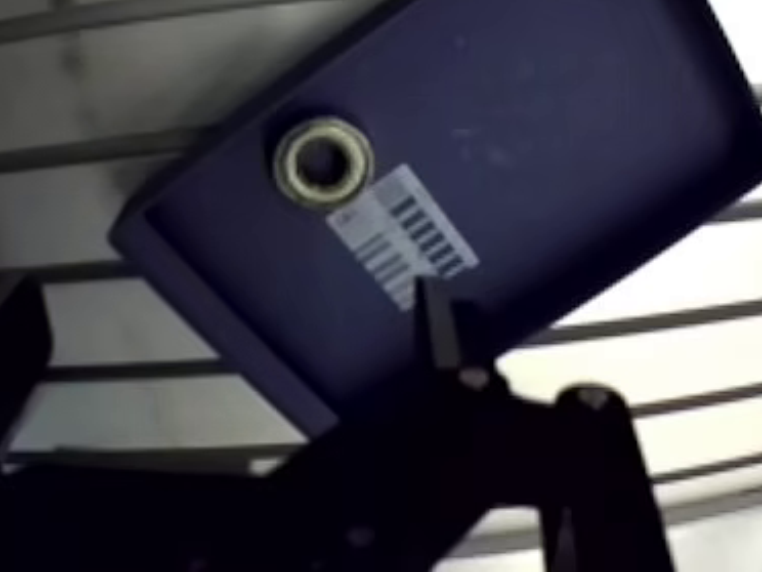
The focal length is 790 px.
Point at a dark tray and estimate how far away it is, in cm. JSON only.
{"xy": [539, 80], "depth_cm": 26.7}
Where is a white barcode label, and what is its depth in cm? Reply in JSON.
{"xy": [396, 230], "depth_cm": 28.8}
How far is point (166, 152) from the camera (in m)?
0.281
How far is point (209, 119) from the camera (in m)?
0.274
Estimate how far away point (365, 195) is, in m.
0.281
